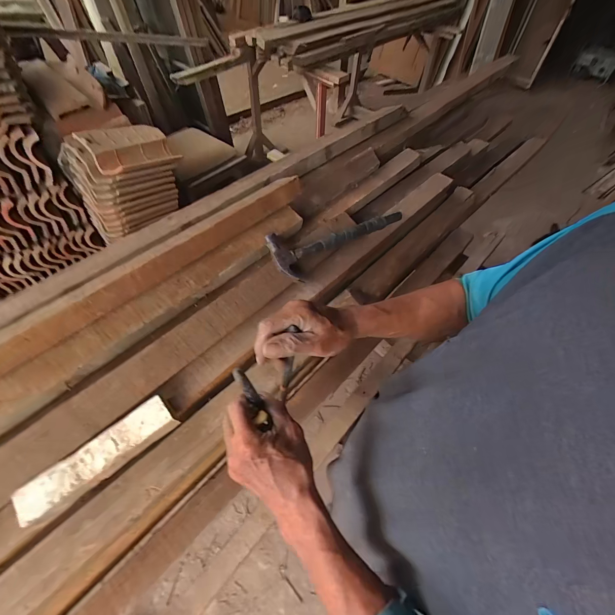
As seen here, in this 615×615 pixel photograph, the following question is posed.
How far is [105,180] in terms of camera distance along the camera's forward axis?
44.03 inches

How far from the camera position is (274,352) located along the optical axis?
316 millimetres

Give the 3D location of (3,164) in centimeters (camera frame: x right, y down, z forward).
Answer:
(-111.5, -52.4, 106.7)

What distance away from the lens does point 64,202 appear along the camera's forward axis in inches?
50.31

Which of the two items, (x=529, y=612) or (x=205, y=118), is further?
(x=205, y=118)

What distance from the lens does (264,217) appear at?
58.1cm

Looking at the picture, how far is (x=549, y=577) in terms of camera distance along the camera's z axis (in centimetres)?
15.1

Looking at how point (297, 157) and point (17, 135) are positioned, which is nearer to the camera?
point (297, 157)

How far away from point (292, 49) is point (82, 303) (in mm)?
1988

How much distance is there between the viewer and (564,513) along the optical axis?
0.479 ft

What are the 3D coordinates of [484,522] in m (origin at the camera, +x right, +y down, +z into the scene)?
(0.114, 0.138, 0.186)

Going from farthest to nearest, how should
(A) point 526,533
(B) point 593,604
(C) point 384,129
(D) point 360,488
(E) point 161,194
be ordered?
(E) point 161,194, (C) point 384,129, (D) point 360,488, (A) point 526,533, (B) point 593,604

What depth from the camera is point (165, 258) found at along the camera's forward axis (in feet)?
1.578

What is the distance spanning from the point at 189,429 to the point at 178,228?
14.98 inches

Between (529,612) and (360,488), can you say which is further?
(360,488)

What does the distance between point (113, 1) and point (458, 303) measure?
7.051 ft

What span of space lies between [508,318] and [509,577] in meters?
0.178

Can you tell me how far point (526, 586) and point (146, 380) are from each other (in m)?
0.476

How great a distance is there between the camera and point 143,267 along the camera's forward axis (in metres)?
0.461

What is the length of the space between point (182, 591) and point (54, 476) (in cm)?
24.7

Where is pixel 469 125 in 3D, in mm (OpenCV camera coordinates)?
(755, -847, 1352)

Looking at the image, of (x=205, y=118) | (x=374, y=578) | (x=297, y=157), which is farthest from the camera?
(x=205, y=118)

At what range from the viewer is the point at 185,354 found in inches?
18.95
